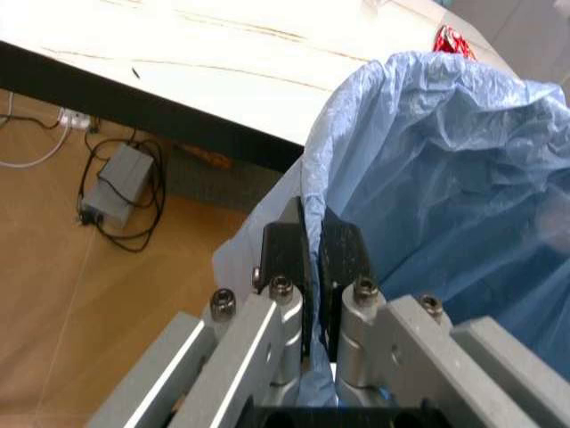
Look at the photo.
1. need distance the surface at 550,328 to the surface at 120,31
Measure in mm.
~365 millimeters
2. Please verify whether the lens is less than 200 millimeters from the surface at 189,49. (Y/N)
N
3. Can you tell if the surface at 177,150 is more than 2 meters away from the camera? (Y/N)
N
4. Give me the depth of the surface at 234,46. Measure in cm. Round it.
~30 centimeters
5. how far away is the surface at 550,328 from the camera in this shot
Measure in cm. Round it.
~18 centimeters
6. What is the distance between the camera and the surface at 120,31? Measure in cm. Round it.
~25 centimeters
